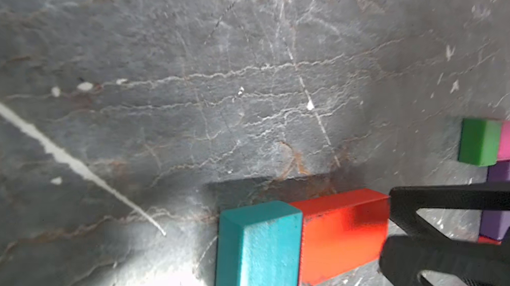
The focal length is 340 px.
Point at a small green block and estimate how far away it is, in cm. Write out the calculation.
Position in the image: (481, 130)
Edge pixels: (477, 165), (482, 119)
Size in the image = sqrt((482 - 477)^2 + (165 - 119)^2) = 46 px
True size: about 3.0 cm
Depth = focal length * true size / size in the image = 340 * 3.0 / 46 = 22.2 cm
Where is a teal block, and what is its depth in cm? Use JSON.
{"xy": [258, 256], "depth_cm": 11.9}
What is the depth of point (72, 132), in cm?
9.4
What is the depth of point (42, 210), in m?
0.091
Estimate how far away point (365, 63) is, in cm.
16.7
